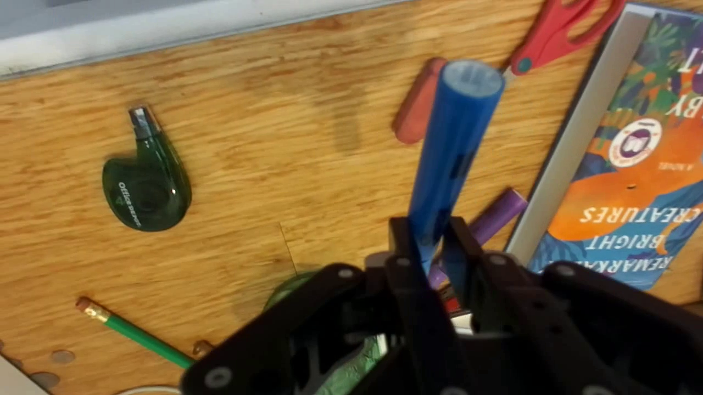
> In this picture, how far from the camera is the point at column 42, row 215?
About 27.4cm
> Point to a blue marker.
column 455, row 137
